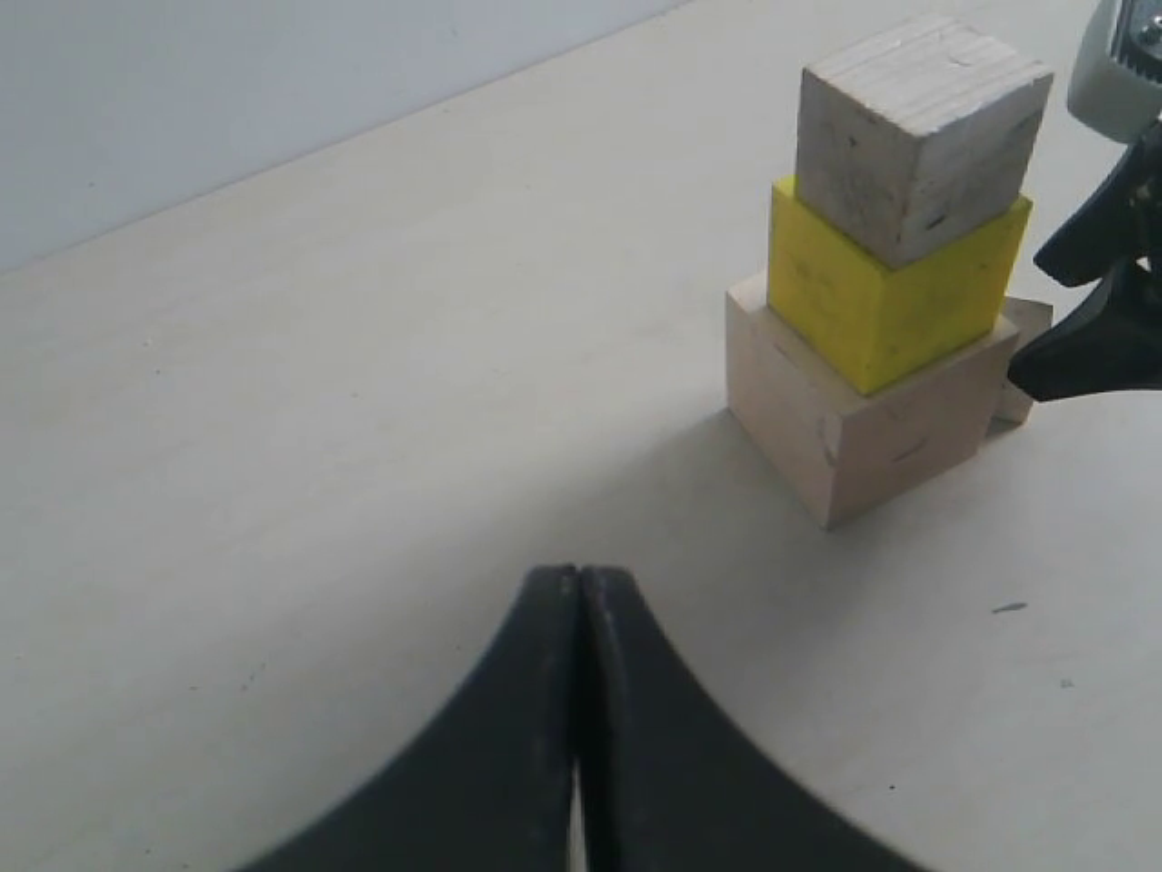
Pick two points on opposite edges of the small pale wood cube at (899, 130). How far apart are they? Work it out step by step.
Physical size ≈ 7.3 cm
Edges: (802, 82), (1018, 190)
Size in the image = sqrt((1018 - 802)^2 + (190 - 82)^2) = 241 px
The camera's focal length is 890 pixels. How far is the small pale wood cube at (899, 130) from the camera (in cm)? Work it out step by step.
Distance from the camera = focal length * physical size / size in the image = 890 * 7.3 / 241 = 27.0 cm
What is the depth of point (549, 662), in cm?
9.0
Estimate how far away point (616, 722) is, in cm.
8.0
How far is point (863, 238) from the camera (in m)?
0.284
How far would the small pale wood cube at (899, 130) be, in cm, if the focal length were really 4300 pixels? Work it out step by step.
Distance from the camera = focal length * physical size / size in the image = 4300 * 7.3 / 241 = 130.2 cm
